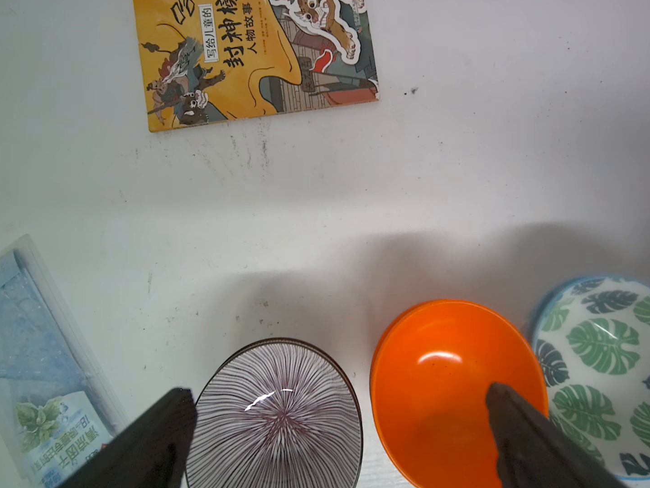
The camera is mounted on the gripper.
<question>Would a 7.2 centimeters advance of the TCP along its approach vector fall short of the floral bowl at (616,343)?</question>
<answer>yes</answer>
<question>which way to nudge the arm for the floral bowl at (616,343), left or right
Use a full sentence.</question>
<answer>In this image, the floral bowl at (616,343) sits on the gripper's right.</answer>
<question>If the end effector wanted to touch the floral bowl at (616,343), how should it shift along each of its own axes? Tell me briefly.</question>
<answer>It's 22.3 centimeters right, 10.1 centimeters down and 11.8 centimeters forward.</answer>
